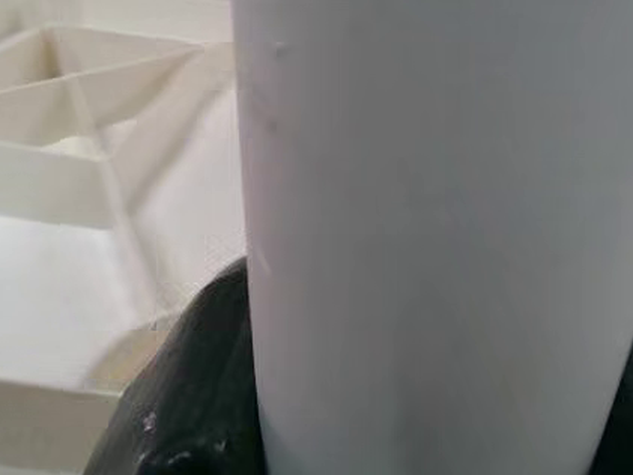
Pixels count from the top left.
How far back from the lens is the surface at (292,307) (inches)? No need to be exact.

Roughly 2 in

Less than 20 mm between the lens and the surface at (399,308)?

No

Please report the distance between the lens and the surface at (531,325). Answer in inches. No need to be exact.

Roughly 2 in

